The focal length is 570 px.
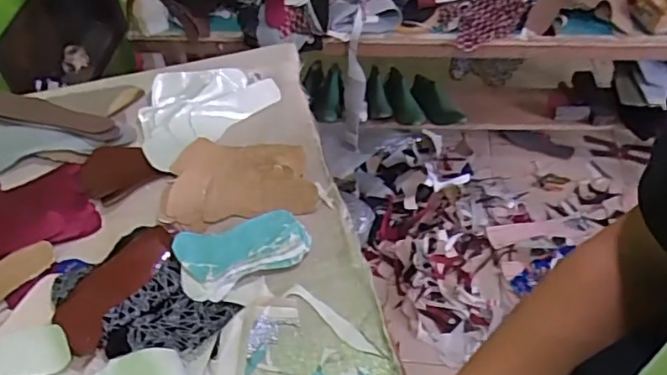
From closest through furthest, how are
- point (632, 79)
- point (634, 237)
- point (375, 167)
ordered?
1. point (634, 237)
2. point (632, 79)
3. point (375, 167)

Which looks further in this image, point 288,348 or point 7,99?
point 7,99

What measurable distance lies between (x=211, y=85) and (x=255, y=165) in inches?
7.54

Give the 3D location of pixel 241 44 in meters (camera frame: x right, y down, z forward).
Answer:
(-0.211, -0.329, 1.303)

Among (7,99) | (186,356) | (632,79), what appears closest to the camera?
(186,356)

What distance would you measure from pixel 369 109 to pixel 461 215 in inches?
17.15

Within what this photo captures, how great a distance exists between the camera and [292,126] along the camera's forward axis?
94.8 centimetres

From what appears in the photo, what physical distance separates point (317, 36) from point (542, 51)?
1.649 ft

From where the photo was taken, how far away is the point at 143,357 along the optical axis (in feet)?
2.069

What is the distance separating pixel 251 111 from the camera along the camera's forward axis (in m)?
0.947

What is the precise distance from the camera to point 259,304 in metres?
0.737

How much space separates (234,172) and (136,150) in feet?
0.546

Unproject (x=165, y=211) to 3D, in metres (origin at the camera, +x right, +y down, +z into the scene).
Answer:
(-0.244, 0.035, 0.814)

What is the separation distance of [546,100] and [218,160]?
3.936ft

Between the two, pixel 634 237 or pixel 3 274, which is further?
pixel 3 274

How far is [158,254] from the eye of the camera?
75.7 cm

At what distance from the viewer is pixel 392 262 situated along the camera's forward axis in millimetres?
1666

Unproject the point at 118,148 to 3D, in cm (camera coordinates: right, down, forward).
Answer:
(-33.9, -6.1, 88.0)

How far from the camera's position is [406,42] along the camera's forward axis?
130.6 centimetres

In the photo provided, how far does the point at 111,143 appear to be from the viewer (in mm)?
895

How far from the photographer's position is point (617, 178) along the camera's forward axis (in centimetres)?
184.7

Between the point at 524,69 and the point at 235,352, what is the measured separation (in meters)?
1.479
